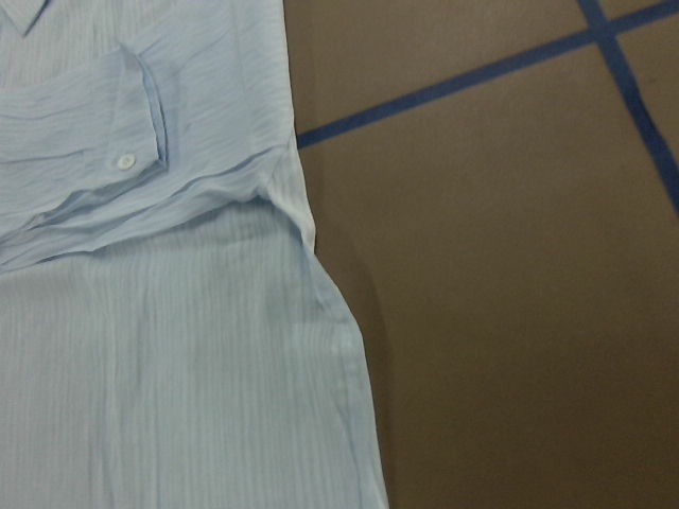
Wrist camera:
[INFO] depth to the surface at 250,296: 28.9 cm
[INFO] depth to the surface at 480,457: 23.9 cm
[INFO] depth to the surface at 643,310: 23.4 cm
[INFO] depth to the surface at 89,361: 31.2 cm
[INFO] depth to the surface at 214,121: 32.0 cm
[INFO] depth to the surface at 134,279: 31.5 cm
